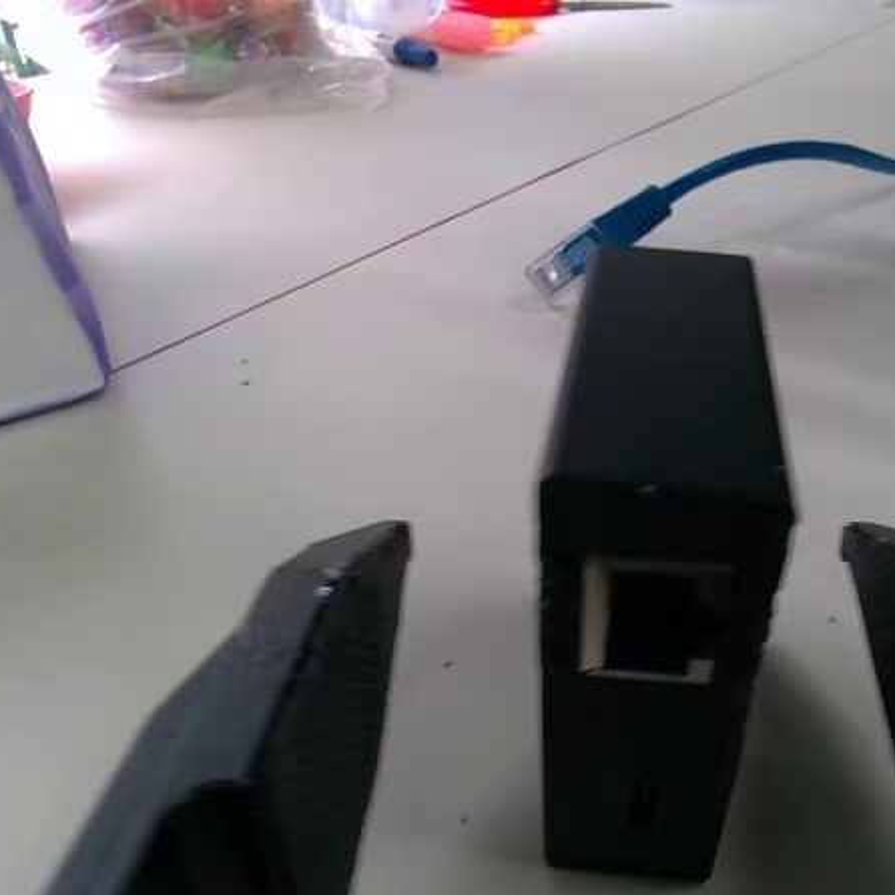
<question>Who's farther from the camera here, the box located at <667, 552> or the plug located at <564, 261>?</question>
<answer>plug</answer>
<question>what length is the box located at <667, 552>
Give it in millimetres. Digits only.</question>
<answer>82</answer>
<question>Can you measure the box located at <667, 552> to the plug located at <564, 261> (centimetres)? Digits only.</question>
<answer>15</answer>
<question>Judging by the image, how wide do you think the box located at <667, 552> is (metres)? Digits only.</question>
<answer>0.02</answer>
